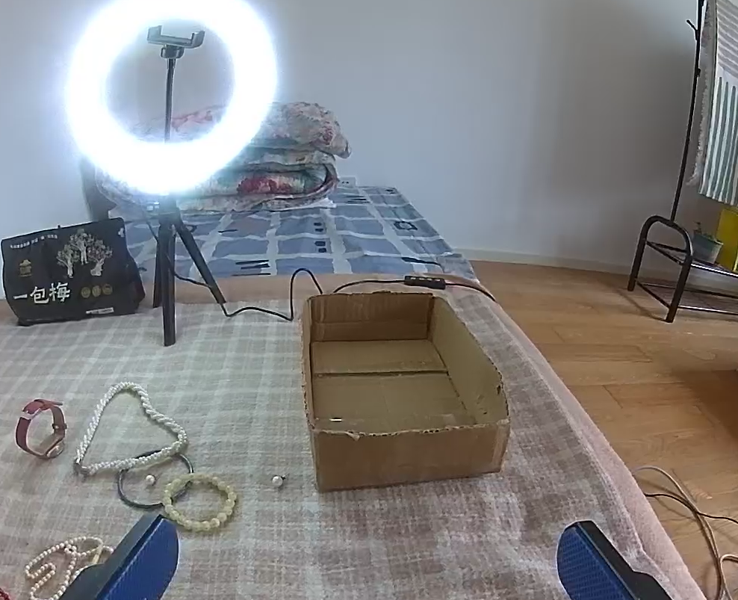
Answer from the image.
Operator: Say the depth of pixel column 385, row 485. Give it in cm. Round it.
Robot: Approximately 36 cm
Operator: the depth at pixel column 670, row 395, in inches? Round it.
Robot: Approximately 44 in
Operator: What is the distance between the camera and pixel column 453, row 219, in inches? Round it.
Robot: Approximately 77 in
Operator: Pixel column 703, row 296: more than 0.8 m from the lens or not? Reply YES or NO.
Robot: YES
